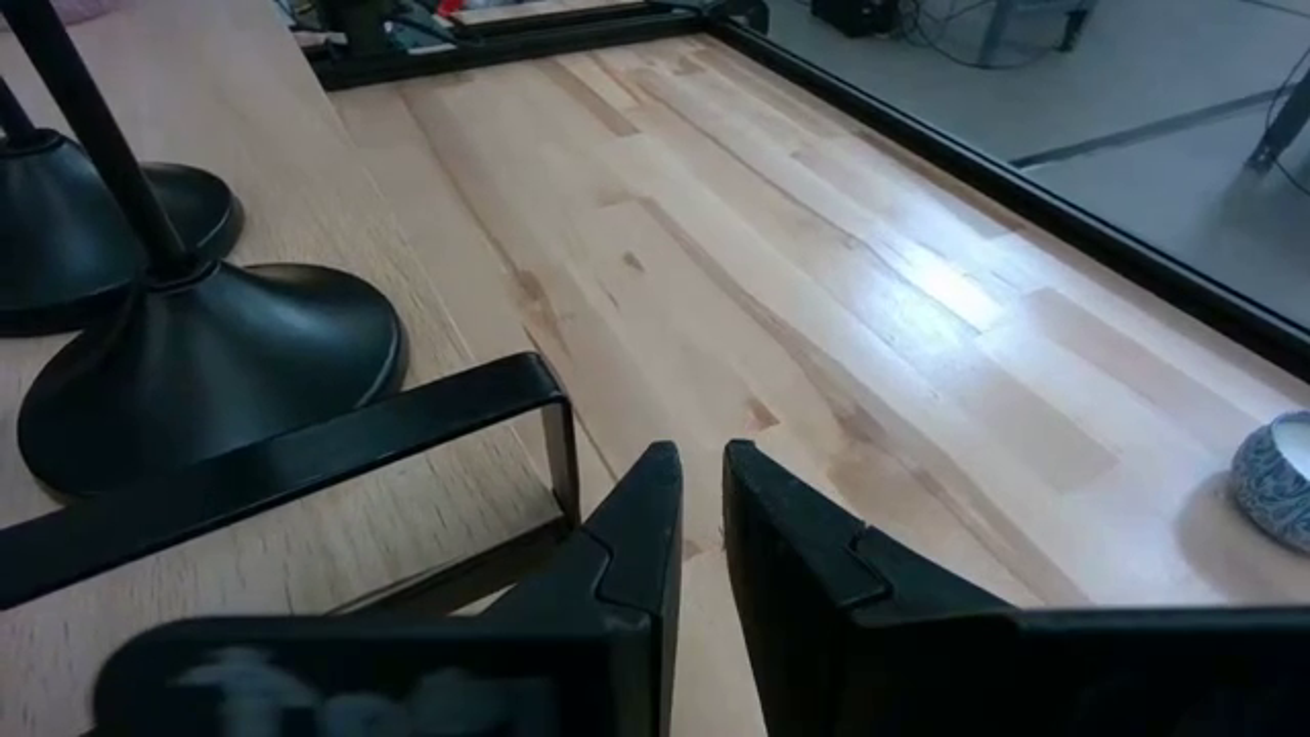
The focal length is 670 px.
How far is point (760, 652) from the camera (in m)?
0.085
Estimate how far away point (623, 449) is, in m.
0.317
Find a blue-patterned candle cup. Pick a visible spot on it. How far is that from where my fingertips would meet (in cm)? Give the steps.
Where the fingertips would meet: pixel (715, 480), depth ≈ 10.9 cm
Blue-patterned candle cup: pixel (1272, 461), depth ≈ 27.9 cm
Forward = object depth − fingertip depth = 27.9 − 10.9 = 17.0 cm
Right of the fingertips ≈ 25.2 cm
Down from the fingertips ≈ 2.2 cm
Distance = √(forward² + right² + down²) = √(17.0² + 25.2² + 2.2²) = 30.5 cm
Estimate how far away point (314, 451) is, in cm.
8.3
